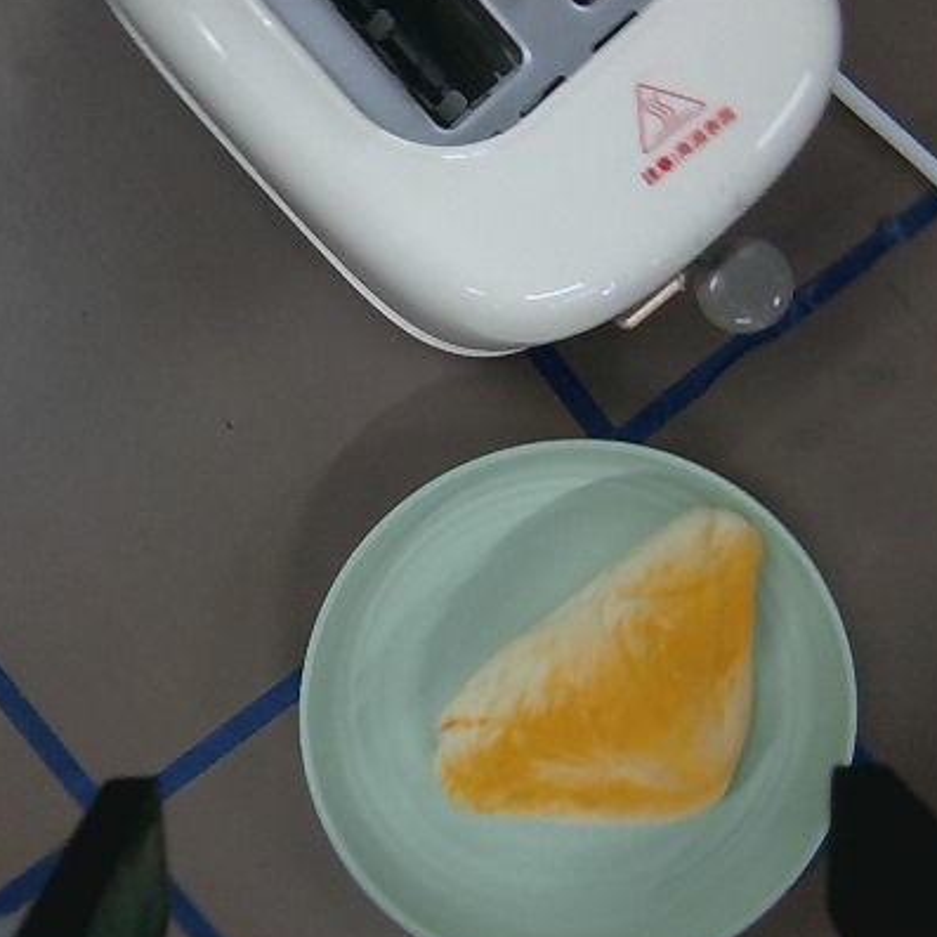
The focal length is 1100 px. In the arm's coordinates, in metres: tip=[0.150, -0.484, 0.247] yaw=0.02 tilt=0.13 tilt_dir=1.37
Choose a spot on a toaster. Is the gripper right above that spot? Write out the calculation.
Toaster: pixel (428, 187)
Going straight down, the gripper lands at: (426, 564)
Error right in the image ≈ -0.003 m
Error up in the image ≈ 0.106 m
Image right, in the arm's axes = (cos(yaw), sin(yaw)) = (cos(0.02), sin(0.02)) = (1.000, 0.020)
Image up, in the arm's axes = (-sin(yaw), cos(yaw)) = (-0.020, 1.000)
Move = error right * image right + error up * image up = -0.003 * (1.000, 0.020) + 0.106 * (-0.020, 1.000) = (-0.005, 0.106) m
Goal = tip + move = (0.150, -0.484) + (-0.005, 0.106) = (0.145, -0.378) m
Length of the move = sqrt((-0.005)^2 + 0.106^2) = 0.106 m
Lined up (within 0.02 m)? 0.106 >= 0.02, so no
